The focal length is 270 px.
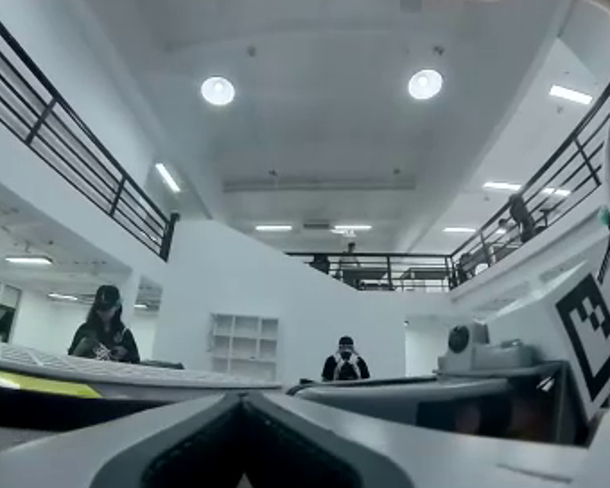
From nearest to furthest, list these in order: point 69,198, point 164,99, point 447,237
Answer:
1. point 69,198
2. point 164,99
3. point 447,237

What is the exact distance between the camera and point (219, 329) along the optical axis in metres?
4.065

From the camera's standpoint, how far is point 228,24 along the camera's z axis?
12.072ft

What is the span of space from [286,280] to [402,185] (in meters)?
4.599

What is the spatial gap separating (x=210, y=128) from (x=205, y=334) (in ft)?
14.463

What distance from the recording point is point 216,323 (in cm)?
410.4

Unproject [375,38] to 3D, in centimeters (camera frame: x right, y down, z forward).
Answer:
(132.9, -342.0, 403.9)

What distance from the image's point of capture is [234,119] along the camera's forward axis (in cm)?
539.1

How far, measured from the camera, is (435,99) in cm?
498.4

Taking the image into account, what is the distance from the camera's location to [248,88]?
4.810m

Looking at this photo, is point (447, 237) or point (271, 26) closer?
point (271, 26)

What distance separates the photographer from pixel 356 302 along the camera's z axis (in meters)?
4.411

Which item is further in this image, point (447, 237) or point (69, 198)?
point (447, 237)

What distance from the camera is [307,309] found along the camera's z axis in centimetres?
428.2

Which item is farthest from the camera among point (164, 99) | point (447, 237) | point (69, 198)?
point (447, 237)

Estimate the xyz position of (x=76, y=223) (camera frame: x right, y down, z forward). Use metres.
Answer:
(-2.577, -0.279, 2.383)

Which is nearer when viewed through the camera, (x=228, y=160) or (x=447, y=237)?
(x=228, y=160)

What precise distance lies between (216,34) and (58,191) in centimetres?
366.4

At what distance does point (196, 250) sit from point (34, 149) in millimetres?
3143

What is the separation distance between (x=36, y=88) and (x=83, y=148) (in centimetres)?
93.6

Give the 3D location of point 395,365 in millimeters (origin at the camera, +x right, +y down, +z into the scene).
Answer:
(1472, 1855, 4029)

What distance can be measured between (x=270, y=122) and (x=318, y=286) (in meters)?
3.598

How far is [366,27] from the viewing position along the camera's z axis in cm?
388.8
